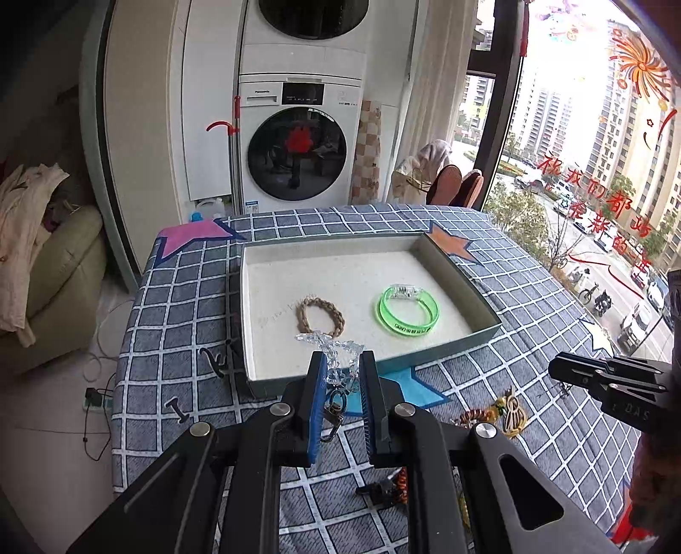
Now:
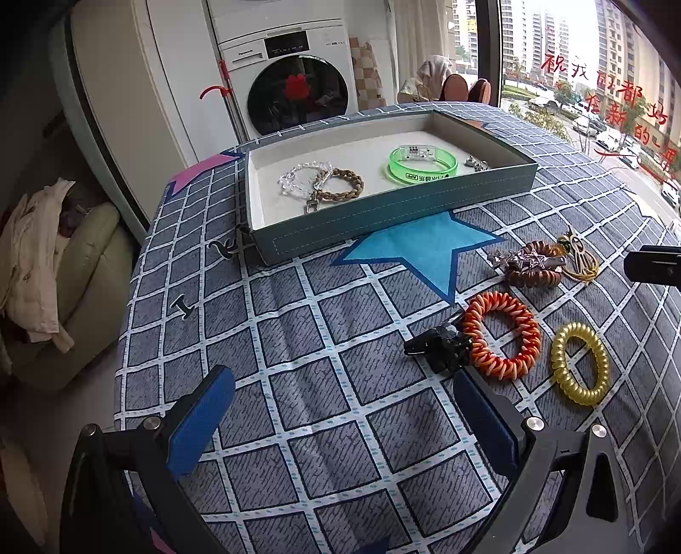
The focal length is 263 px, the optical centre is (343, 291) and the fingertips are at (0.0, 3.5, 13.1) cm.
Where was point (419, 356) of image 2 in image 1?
[365, 494]
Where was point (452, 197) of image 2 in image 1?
[418, 360]
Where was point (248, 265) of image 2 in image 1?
[239, 392]
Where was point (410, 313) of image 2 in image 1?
[364, 462]
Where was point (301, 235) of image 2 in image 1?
[287, 385]
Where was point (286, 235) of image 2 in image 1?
[275, 385]
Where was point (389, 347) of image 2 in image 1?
[345, 485]
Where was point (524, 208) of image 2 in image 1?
[477, 365]
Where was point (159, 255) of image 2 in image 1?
[149, 339]
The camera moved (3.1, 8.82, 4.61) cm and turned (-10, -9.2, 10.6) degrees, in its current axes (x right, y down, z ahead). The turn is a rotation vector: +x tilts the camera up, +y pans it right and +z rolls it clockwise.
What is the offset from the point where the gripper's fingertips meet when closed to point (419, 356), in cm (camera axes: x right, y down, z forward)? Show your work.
Same point in image 1: (365, 494)
Lens distortion: too large to triangulate
Depth ~ 13.9 cm
Right of the camera ~ 4.2 cm
Down from the camera ~ 3.6 cm
Offset = (right, down, depth) - fingertips = (4.2, 3.6, 13.9) - (0.0, 3.5, 13.1) = (4.2, 0.1, 0.8) cm
Would the fingertips close on that exact spot? maybe
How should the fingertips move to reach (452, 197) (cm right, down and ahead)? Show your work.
Same point in image 1: (418, 360)
Lens distortion: too large to triangulate
Depth ~ 20.2 cm
Right of the camera ~ 9.4 cm
Down from the camera ~ -8.0 cm
Offset = (right, down, depth) - fingertips = (9.4, -8.0, 20.2) - (0.0, 3.5, 13.1) = (9.4, -11.5, 7.1) cm
Would the fingertips close on that exact spot? no
